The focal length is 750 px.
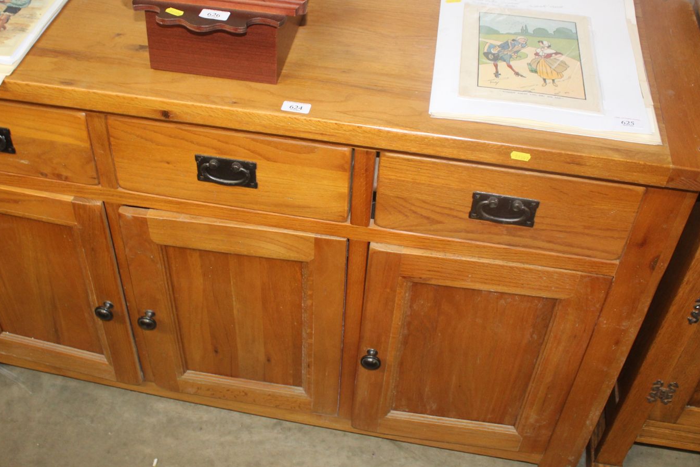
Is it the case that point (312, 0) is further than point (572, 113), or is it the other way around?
point (312, 0)

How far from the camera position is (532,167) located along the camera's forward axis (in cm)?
106

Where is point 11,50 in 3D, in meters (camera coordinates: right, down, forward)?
(-0.53, -0.29, 1.14)

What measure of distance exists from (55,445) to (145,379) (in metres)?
0.24

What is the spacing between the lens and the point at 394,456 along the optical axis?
1660 millimetres

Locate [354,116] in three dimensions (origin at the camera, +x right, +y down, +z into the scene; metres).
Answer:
(0.01, -0.17, 1.07)

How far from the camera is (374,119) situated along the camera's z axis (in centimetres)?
107

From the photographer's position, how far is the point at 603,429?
163 centimetres

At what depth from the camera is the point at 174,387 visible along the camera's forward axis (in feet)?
5.31

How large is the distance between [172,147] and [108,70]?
15 cm

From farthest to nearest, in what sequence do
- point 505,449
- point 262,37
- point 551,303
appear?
1. point 505,449
2. point 551,303
3. point 262,37

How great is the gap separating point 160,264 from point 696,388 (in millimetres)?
1040

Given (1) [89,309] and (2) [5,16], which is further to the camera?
(1) [89,309]

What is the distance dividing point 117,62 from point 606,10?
81 centimetres

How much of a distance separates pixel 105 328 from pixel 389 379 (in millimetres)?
582

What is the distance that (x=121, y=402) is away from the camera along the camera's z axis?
1.70 meters

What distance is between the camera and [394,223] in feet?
3.93

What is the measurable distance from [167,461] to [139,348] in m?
0.26

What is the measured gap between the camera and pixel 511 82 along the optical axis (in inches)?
44.0

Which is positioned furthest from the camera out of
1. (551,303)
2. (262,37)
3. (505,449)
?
(505,449)

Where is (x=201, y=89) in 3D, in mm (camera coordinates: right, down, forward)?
(-223, -217, 1108)

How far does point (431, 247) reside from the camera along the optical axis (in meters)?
1.22
